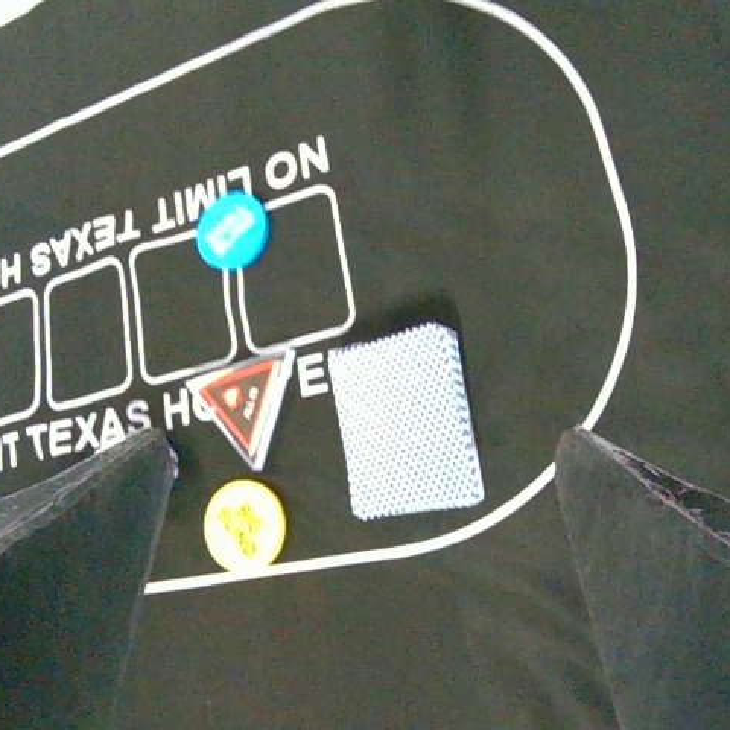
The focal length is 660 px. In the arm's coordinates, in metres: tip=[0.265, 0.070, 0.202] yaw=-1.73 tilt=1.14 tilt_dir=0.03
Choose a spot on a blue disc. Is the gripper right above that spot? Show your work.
Blue disc: at (234, 221)
Spot straight below the gripper: (514, 478)
Gap right in the picture ≈ -0.161 m
Gap up in the picture ≈ 0.163 m
Picture right, in the arm's axes = (cos(yaw), sin(yaw)) = (cos(-1.73), sin(-1.73)) = (-0.159, -0.987)
Picture up, in the arm's axes = (-sin(yaw), cos(yaw)) = (0.987, -0.159)
Move = gap right · picture right + gap up · picture up = -0.161 · (-0.159, -0.987) + 0.163 · (0.987, -0.159) = (0.186, 0.133) m
Goal = tip + move = (0.265, 0.070) + (0.186, 0.133) = (0.451, 0.203) m
Length of the move = √(0.186² + 0.133²) = 0.229 m
Lined up (within 0.02 m)? 0.229 ≥ 0.02, so no
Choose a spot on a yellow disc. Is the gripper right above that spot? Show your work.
Yellow disc: at (242, 513)
Spot straight below the gripper: (514, 478)
Gap right in the picture ≈ -0.152 m
Gap up in the picture ≈ -0.016 m
Picture right, in the arm's axes = (cos(yaw), sin(yaw)) = (cos(-1.73), sin(-1.73)) = (-0.159, -0.987)
Picture up, in the arm's axes = (-sin(yaw), cos(yaw)) = (0.987, -0.159)
Move = gap right · picture right + gap up · picture up = -0.152 · (-0.159, -0.987) + (-0.016) · (0.987, -0.159) = (0.008, 0.153) m
Goal = tip + move = (0.265, 0.070) + (0.008, 0.153) = (0.273, 0.223) m
Length of the move = √(0.008² + 0.153²) = 0.153 m
Lined up (within 0.02 m)? 0.153 ≥ 0.02, so no
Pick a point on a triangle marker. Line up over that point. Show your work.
Triangle marker: at (238, 391)
Spot straight below the gripper: (514, 478)
Gap right in the picture ≈ -0.154 m
Gap up in the picture ≈ 0.053 m
Picture right, in the arm's axes = (cos(yaw), sin(yaw)) = (cos(-1.73), sin(-1.73)) = (-0.159, -0.987)
Picture up, in the arm's axes = (-sin(yaw), cos(yaw)) = (0.987, -0.159)
Move = gap right · picture right + gap up · picture up = -0.154 · (-0.159, -0.987) + 0.053 · (0.987, -0.159) = (0.077, 0.144) m
Goal = tip + move = (0.265, 0.070) + (0.077, 0.144) = (0.342, 0.214) m
Length of the move = √(0.077² + 0.144²) = 0.163 m
Lined up to begin with (within 0.02 m)? 0.163 ≥ 0.02, so no
